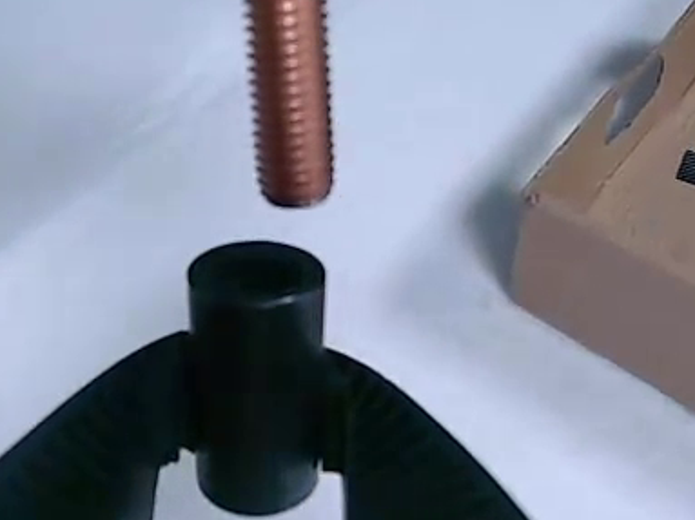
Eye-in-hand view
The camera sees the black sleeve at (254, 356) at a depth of 5.0 in.
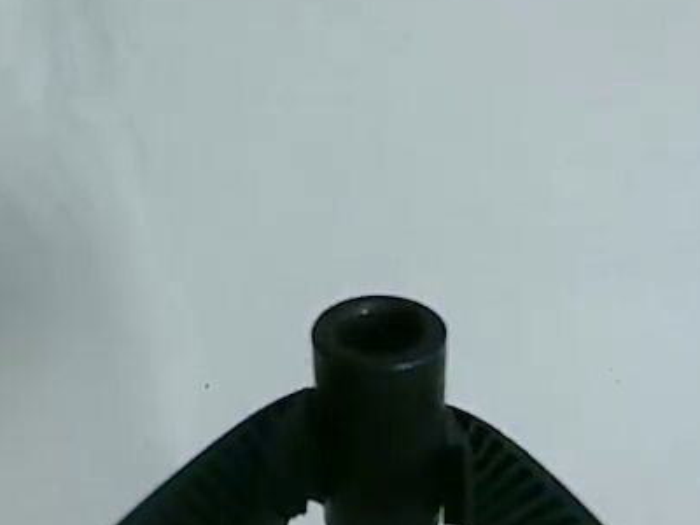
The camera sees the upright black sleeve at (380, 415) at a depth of 4.6 in.
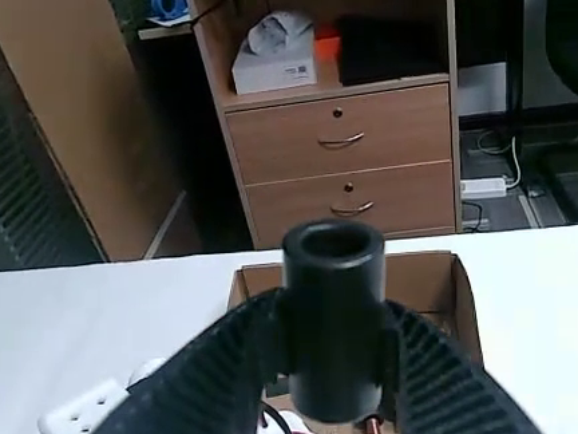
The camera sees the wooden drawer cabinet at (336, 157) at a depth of 58.2 in.
